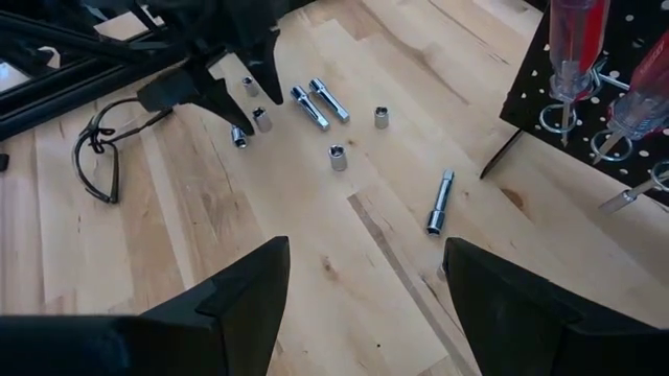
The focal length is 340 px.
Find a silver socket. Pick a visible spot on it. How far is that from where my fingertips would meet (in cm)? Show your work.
Where the fingertips would meet: pixel (369, 247), depth ≈ 10.9 cm
Silver socket: pixel (261, 118), depth ≈ 39.2 cm
Ahead = object depth - fingertip depth = 39.2 - 10.9 = 28.3 cm
Right of the fingertips ≈ -9.7 cm
Down from the fingertips ≈ -10.2 cm
Total distance = √(ahead² + right² + down²) = √(28.3² + (-9.7)² + (-10.2)²) = 31.6 cm
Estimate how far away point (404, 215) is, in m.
0.326
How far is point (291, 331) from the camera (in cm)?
28.7
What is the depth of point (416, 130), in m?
0.374
